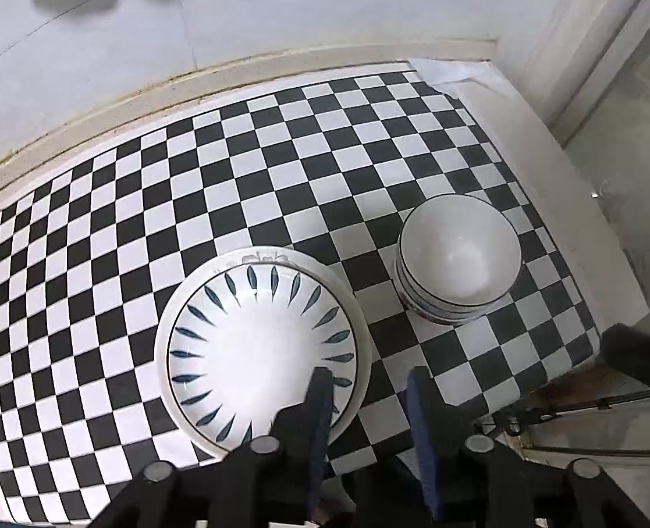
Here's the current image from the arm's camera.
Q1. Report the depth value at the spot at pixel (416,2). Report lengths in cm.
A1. 43.6 cm

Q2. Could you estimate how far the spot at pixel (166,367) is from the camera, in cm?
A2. 29.8 cm

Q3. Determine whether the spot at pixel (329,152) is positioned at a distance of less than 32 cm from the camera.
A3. no

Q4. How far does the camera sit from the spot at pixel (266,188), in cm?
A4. 42.5 cm

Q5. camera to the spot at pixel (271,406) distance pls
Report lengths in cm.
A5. 30.6 cm

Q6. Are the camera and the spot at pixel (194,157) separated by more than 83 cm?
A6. no

